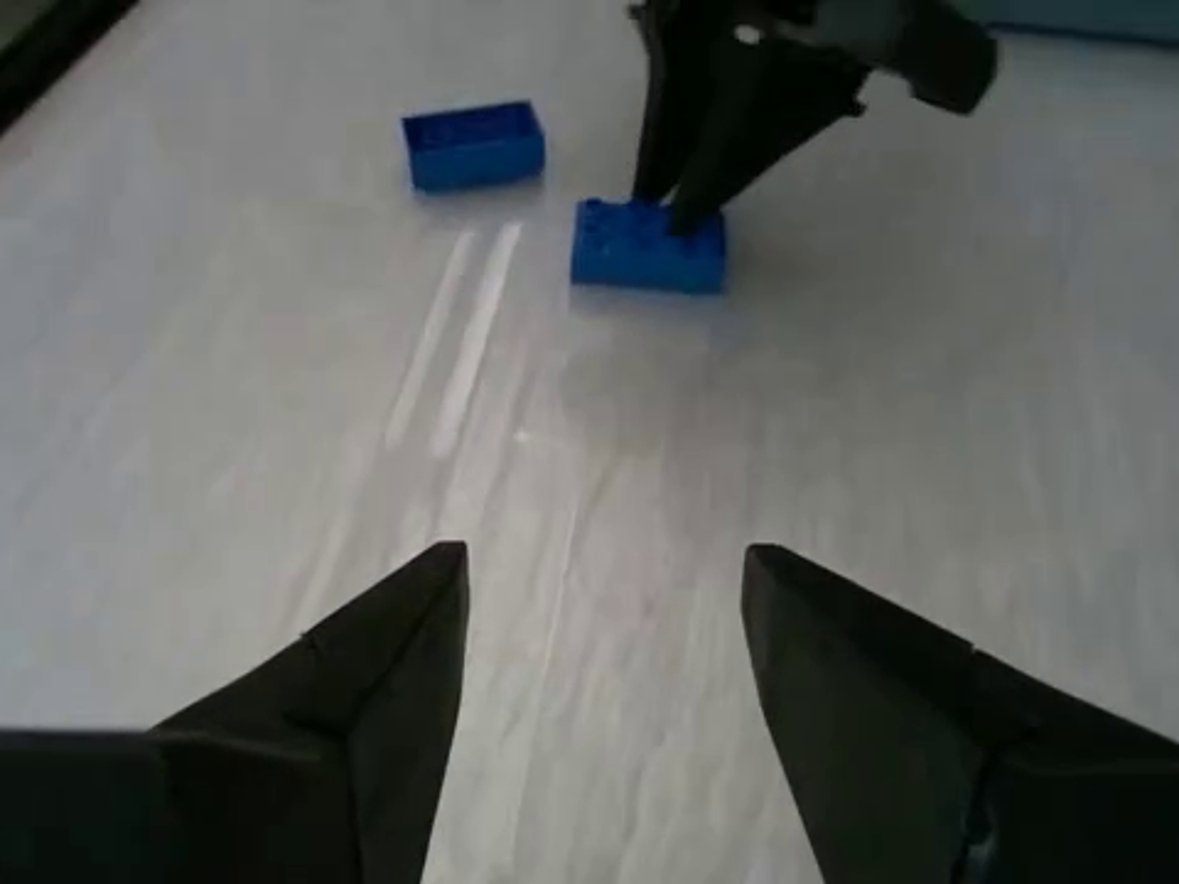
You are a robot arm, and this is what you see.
The depth of the blue studded plastic rectangle at (480,146) is 0.37 m.
In the real world, the longest dimension of the blue studded plastic rectangle at (480,146) is about 0.06 m.
